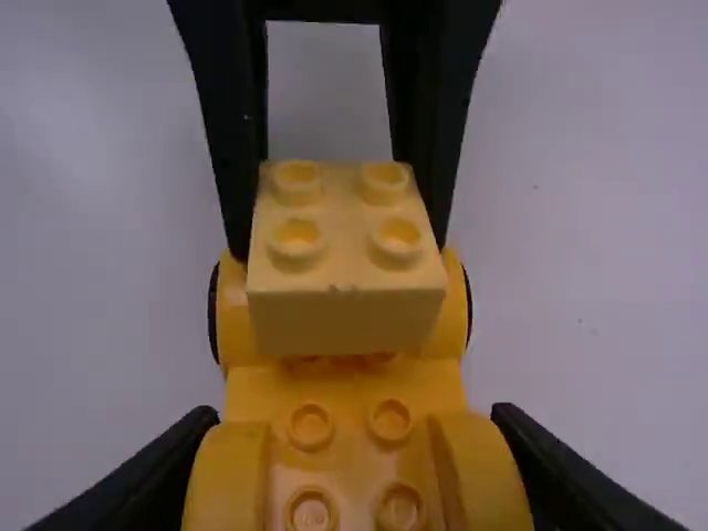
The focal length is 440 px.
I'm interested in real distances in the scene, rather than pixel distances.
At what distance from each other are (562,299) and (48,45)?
0.267m

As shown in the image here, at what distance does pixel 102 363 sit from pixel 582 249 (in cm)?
15.6

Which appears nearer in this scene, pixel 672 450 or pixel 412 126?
pixel 412 126

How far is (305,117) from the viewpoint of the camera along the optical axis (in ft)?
0.630

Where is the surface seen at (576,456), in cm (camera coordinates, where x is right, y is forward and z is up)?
(3.5, 6.8, -2.9)

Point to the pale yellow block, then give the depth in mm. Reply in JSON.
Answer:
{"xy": [345, 315], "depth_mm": 72}

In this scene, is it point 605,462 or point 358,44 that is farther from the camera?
point 358,44

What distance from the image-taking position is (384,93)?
0.207 m

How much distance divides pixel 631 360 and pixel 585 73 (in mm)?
176

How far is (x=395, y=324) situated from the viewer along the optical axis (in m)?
0.075

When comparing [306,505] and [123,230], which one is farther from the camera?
[123,230]

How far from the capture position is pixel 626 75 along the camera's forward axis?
233 millimetres

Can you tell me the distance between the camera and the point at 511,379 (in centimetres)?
12.0

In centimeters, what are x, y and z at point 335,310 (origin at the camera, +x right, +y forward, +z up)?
(-0.3, 7.1, -0.6)

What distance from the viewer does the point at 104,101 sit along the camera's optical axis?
7.55 inches

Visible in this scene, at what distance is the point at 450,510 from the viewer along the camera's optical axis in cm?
7.0

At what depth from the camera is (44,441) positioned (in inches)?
4.09

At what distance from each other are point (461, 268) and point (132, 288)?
9.9cm
